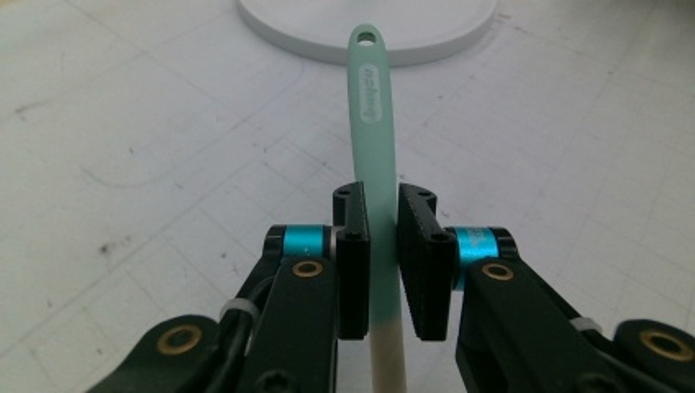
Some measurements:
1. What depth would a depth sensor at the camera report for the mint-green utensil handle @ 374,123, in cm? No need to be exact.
About 11 cm.
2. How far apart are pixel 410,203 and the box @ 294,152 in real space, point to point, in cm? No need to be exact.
Not in frame.
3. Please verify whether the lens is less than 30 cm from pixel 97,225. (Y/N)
Y.
